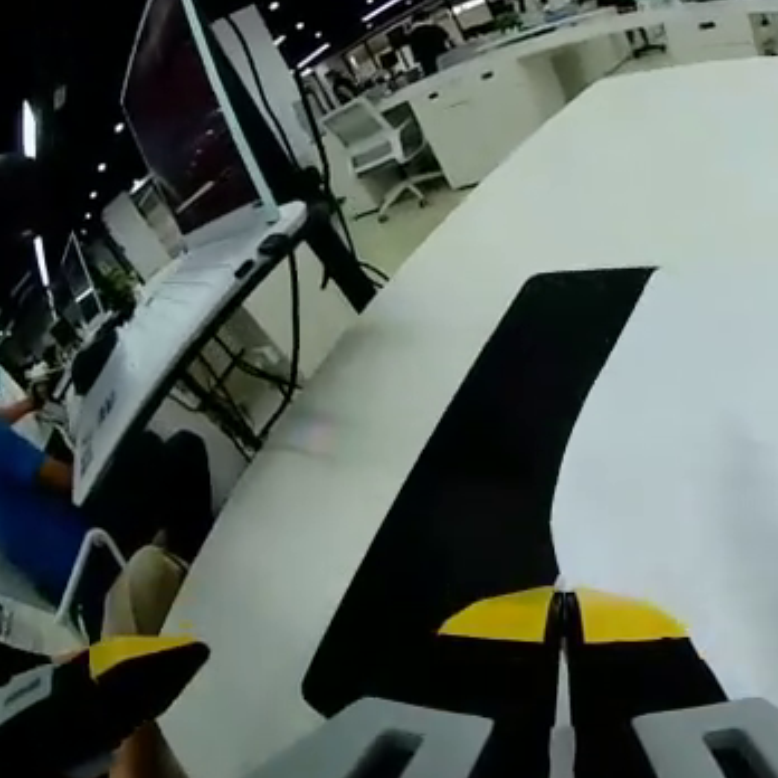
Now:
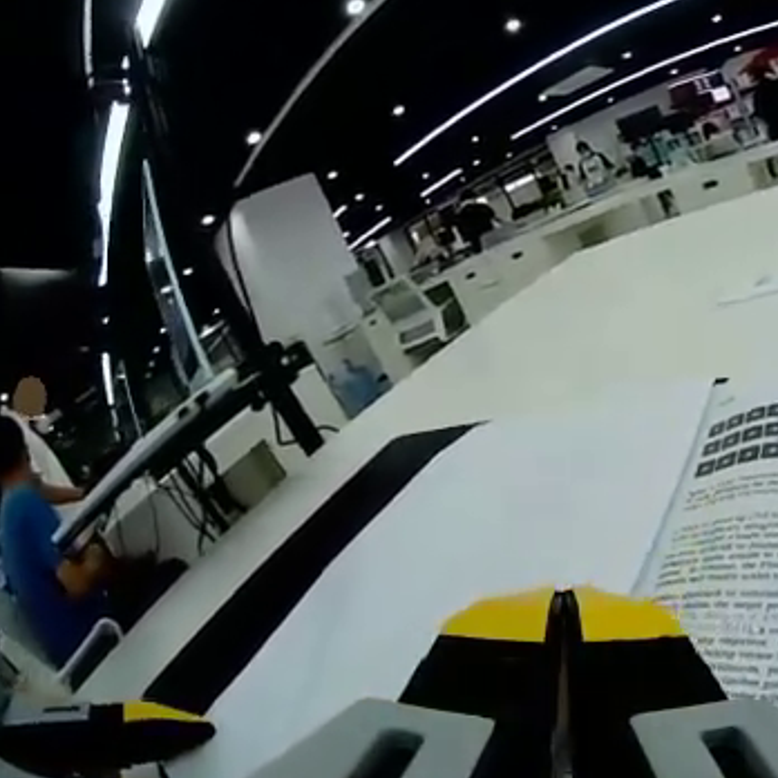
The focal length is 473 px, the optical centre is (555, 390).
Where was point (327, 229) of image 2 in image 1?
[274, 57]
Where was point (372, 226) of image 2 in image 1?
[310, 53]
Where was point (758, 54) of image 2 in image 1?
out of view
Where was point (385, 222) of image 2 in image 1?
[323, 48]
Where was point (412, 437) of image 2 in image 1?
[556, 277]
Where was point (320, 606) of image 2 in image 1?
[633, 513]
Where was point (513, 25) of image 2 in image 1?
out of view
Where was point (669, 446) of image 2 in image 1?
out of view
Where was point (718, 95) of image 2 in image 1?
out of view
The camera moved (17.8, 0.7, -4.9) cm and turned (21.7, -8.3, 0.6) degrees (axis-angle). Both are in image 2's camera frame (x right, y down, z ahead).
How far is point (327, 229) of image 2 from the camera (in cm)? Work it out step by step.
Same point in image 1: (274, 57)
Lens distortion: too large to triangulate
Depth by eye ≈ 432.9 cm
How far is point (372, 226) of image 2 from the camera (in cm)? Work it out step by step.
Same point in image 1: (310, 53)
Lens distortion: too large to triangulate
Depth by eye ≈ 534.9 cm
